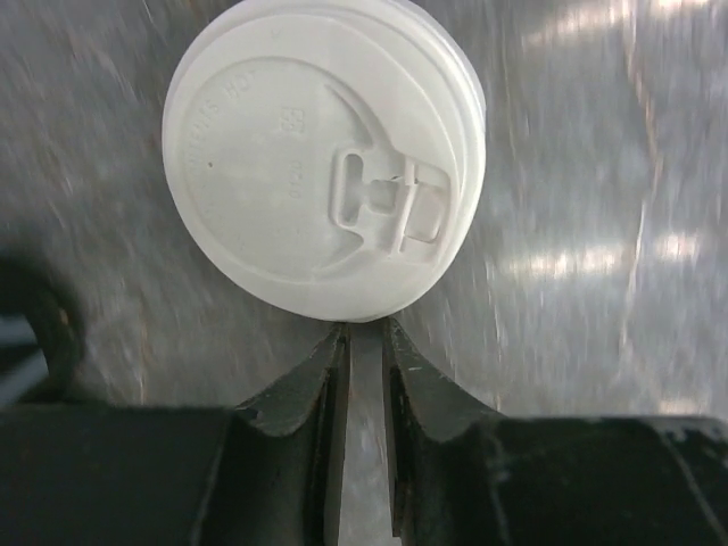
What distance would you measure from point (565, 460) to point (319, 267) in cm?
9.9

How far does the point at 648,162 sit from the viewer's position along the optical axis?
12.4 cm

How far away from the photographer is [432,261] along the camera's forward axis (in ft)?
0.39

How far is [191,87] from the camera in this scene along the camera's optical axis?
0.353 feet

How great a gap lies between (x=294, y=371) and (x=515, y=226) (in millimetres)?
79

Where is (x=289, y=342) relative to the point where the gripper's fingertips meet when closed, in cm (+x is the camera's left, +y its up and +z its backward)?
(2.7, -0.6, -1.1)

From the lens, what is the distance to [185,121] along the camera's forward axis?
0.367 ft

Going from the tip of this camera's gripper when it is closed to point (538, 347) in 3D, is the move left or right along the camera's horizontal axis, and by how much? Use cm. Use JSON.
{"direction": "right", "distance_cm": 5.7}

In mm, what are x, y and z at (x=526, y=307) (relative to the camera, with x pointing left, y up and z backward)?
(-50, -11, -143)

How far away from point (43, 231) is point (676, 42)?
207 mm

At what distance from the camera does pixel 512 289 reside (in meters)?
0.14

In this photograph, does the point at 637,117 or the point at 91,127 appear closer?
the point at 637,117

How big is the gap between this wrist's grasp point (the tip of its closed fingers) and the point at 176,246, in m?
0.07

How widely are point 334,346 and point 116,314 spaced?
0.331 ft

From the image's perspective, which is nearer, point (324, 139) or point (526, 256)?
point (324, 139)

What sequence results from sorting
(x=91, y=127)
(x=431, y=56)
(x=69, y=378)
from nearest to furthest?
(x=431, y=56), (x=91, y=127), (x=69, y=378)

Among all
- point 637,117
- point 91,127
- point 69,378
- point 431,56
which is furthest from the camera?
point 69,378

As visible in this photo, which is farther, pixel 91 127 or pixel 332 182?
pixel 91 127

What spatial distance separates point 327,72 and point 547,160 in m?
0.07

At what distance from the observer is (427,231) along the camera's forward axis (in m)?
0.12

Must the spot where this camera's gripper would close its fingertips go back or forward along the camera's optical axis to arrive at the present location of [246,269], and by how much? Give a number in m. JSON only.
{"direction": "back", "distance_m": 0.020}

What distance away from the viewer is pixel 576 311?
0.461 ft

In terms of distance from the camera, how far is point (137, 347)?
0.17 metres

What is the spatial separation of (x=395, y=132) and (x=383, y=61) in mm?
15

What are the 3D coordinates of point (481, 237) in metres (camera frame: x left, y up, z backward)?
(-0.034, 0.012, -0.137)

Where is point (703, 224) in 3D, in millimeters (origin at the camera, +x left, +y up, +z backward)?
(-96, 14, -127)

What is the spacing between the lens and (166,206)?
0.15m
